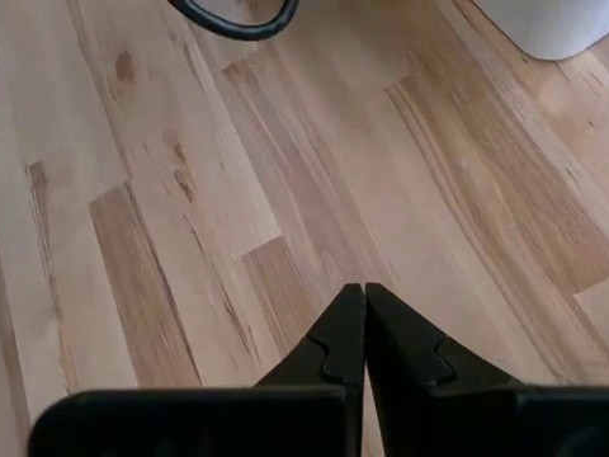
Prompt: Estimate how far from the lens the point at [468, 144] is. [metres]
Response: approx. 0.248 m

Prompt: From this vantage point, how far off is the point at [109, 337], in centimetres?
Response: approx. 29.1 cm

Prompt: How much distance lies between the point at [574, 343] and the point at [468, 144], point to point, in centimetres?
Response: approx. 12.6 cm

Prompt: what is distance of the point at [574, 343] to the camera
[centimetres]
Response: approx. 20.5 cm

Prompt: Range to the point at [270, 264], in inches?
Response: approx. 10.5 in

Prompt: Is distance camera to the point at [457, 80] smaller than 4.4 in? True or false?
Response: false

